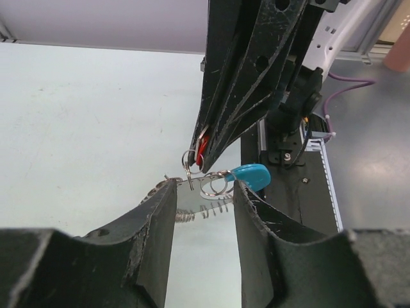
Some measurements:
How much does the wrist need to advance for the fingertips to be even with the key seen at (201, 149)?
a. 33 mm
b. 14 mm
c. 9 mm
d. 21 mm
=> a
